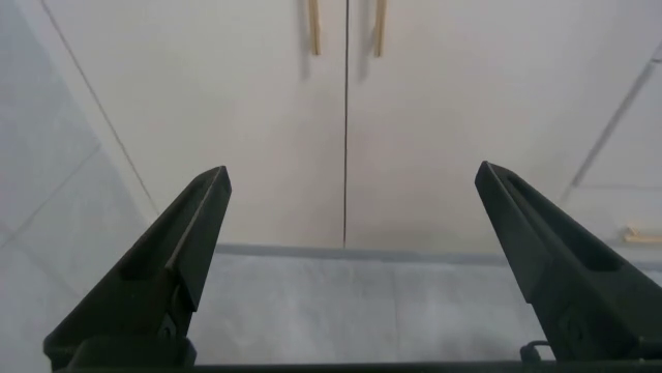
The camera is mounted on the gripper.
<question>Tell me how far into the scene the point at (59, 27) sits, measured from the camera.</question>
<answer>42.9cm</answer>
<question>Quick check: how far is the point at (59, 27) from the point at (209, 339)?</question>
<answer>59.5cm</answer>
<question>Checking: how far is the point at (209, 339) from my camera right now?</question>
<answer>70.4cm</answer>
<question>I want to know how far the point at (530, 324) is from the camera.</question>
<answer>71.5cm</answer>
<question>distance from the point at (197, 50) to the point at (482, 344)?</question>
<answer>73.9cm</answer>
